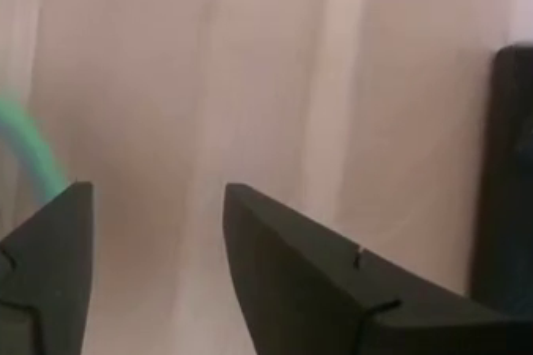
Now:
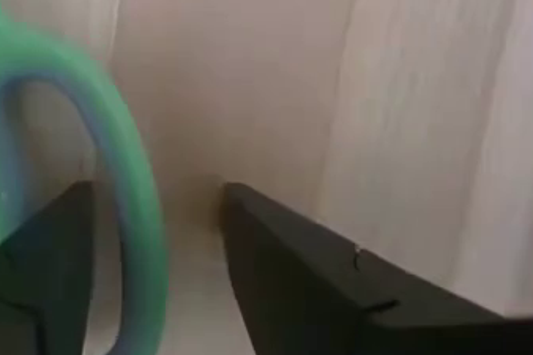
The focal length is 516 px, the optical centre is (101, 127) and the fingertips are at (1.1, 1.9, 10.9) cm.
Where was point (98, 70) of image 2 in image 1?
[23, 115]
